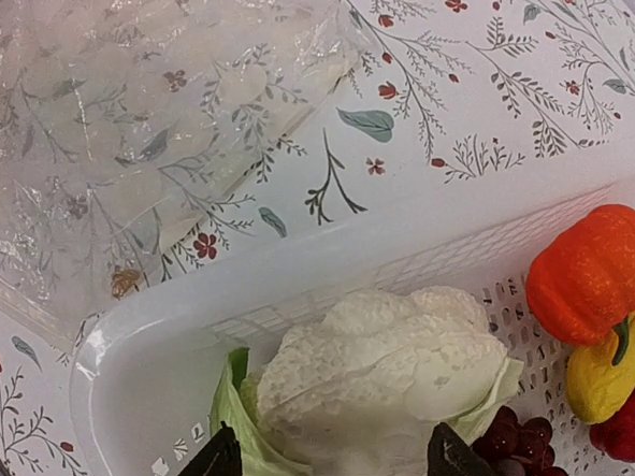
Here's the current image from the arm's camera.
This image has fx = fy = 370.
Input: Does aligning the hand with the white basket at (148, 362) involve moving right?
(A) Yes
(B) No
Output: B
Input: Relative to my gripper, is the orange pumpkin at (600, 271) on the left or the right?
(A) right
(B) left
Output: A
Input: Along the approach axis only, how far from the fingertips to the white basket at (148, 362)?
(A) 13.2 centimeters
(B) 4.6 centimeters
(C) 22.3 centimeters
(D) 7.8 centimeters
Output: D
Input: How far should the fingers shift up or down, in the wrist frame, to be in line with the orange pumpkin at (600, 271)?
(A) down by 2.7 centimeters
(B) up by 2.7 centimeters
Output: B
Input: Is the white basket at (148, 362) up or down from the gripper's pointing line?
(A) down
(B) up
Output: A
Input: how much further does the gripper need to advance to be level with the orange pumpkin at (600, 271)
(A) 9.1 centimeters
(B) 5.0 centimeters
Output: B
